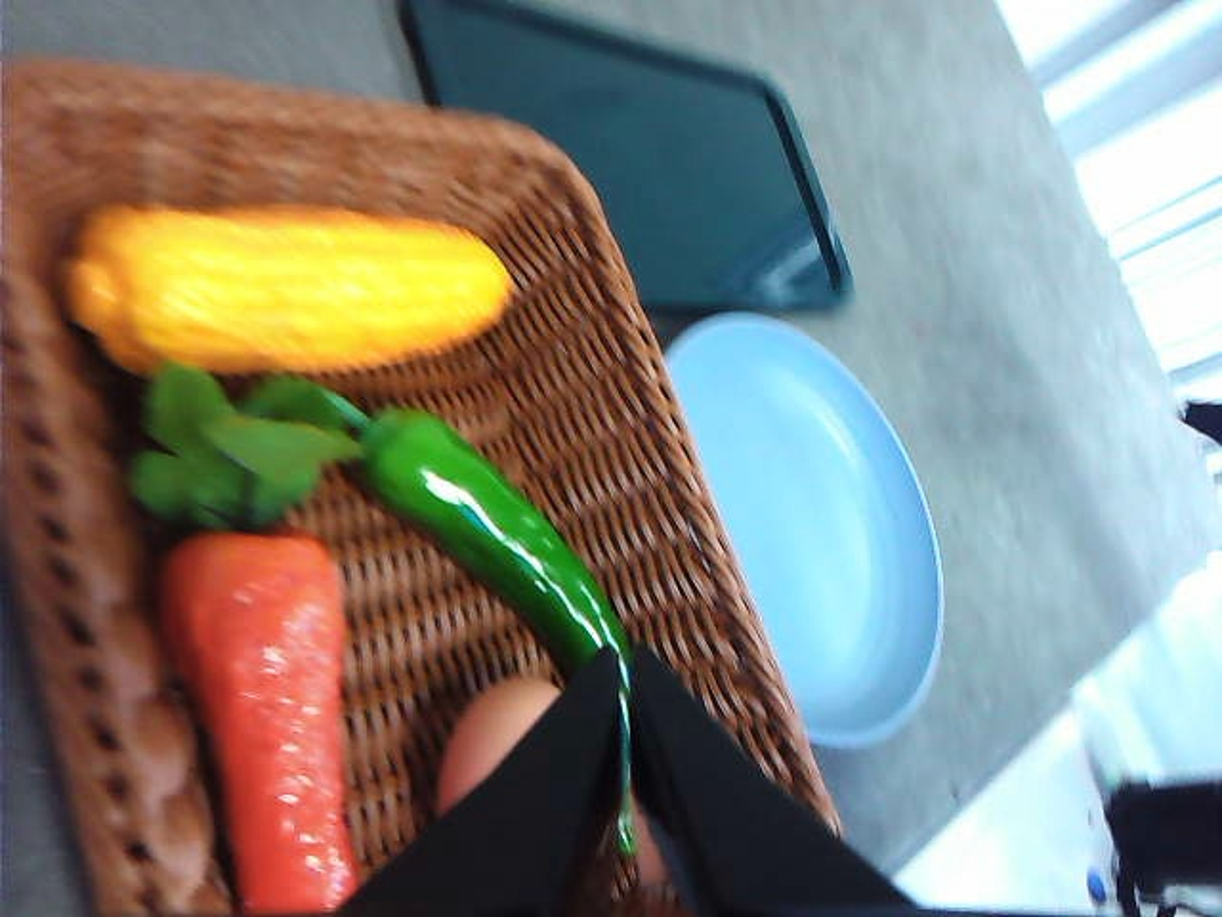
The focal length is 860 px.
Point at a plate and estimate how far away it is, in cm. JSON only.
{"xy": [812, 478], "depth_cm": 45.2}
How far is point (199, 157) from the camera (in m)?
0.24
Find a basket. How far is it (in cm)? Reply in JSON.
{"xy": [562, 396], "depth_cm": 32.0}
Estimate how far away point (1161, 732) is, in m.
0.61
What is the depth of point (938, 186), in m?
0.69
